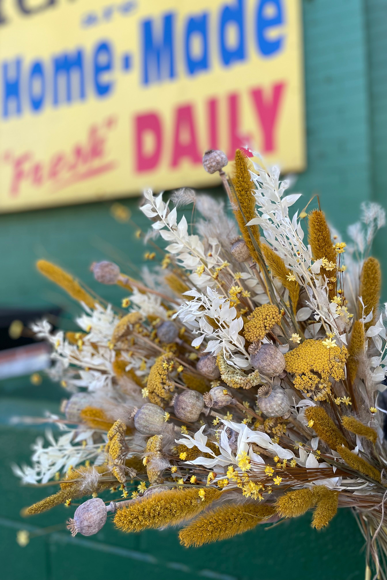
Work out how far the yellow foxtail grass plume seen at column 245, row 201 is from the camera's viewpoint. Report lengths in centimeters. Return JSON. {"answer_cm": 62.6}
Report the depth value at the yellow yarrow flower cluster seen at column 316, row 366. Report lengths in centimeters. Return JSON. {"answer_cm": 60.7}
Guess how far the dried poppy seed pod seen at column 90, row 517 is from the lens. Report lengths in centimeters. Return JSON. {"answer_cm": 57.9}
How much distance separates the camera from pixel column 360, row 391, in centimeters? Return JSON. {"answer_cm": 66.9}
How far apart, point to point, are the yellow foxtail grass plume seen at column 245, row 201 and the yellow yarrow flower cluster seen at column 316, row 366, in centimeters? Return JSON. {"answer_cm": 17.1}
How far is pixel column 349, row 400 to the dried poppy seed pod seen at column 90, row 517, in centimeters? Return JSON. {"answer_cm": 27.7}
